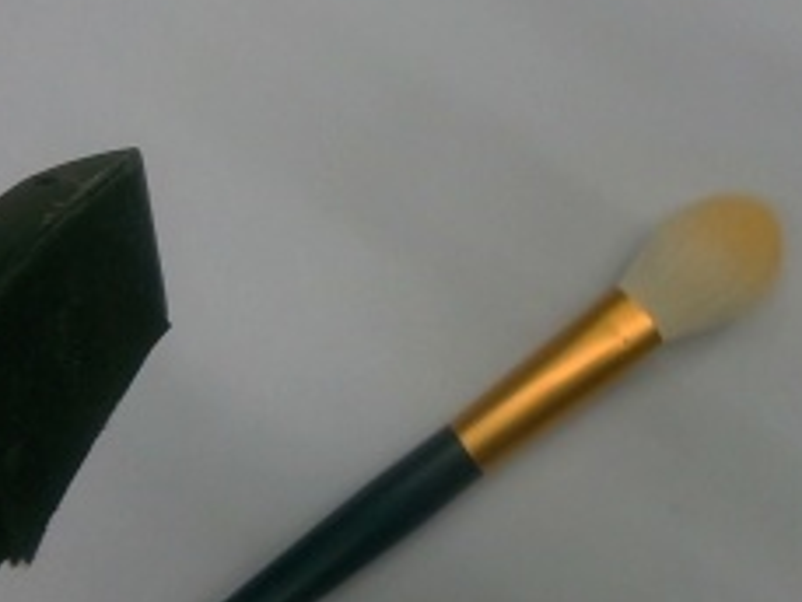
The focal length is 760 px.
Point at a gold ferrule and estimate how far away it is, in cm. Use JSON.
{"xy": [611, 337], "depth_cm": 15.8}
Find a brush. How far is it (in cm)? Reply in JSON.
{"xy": [702, 267], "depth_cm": 15.7}
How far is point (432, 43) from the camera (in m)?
0.19
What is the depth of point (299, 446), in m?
0.16
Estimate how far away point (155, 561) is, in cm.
15.6
